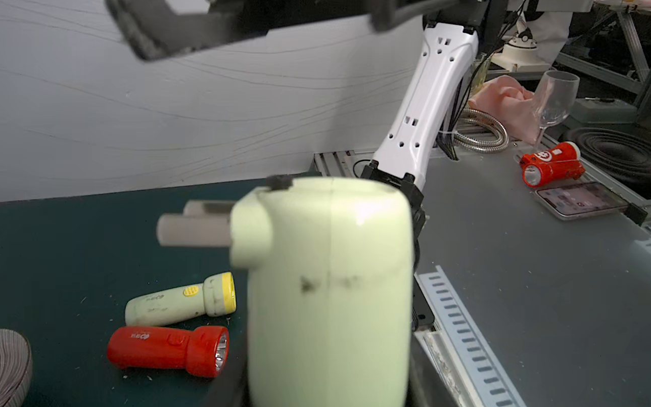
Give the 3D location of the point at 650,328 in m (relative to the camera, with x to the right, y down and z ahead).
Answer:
(0.400, 0.141, 0.439)

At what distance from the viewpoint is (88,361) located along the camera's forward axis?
1.301 ft

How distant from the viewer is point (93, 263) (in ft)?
1.632

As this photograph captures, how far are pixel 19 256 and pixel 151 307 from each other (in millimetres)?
268

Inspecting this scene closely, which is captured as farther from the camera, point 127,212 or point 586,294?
point 127,212

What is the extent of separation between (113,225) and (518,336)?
1.966 ft

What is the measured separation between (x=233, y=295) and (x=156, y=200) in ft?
0.930

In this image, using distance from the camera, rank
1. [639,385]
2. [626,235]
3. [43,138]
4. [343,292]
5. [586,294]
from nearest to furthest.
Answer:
[343,292]
[639,385]
[586,294]
[626,235]
[43,138]

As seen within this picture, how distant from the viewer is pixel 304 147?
2.355ft

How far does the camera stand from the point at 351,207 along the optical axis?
0.217 feet

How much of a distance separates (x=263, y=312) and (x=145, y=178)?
714mm

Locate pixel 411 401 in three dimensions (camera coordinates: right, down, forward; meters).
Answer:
(0.019, 0.041, 0.082)

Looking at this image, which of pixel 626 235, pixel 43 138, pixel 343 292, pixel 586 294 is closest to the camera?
pixel 343 292

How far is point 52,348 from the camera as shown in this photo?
1.330 ft

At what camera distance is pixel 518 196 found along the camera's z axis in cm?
63.4

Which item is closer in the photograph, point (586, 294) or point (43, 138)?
point (586, 294)

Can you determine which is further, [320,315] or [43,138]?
[43,138]

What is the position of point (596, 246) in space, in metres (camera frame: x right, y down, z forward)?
(0.421, 0.060, 0.541)

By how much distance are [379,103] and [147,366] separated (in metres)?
0.559

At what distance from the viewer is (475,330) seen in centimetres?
43.2

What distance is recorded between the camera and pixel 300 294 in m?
0.068

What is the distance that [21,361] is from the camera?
1.156ft

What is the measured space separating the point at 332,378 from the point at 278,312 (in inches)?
0.61
